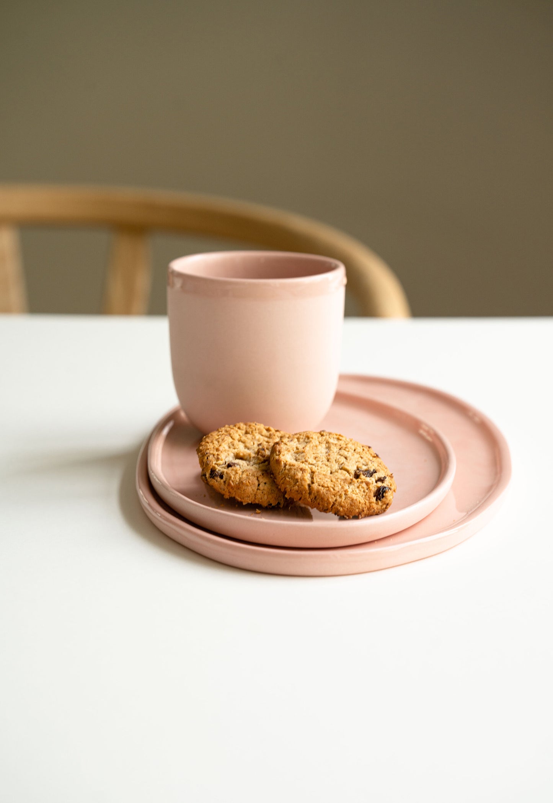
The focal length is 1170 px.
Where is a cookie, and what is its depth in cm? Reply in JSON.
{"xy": [331, 474], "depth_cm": 54.1}
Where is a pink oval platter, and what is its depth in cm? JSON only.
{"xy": [390, 549], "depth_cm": 52.3}
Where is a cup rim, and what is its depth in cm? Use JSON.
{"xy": [259, 282], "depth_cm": 59.5}
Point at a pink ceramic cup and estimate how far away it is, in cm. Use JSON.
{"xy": [255, 337], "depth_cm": 60.7}
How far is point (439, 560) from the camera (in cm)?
53.6
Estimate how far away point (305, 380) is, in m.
0.620
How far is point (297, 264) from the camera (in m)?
0.673
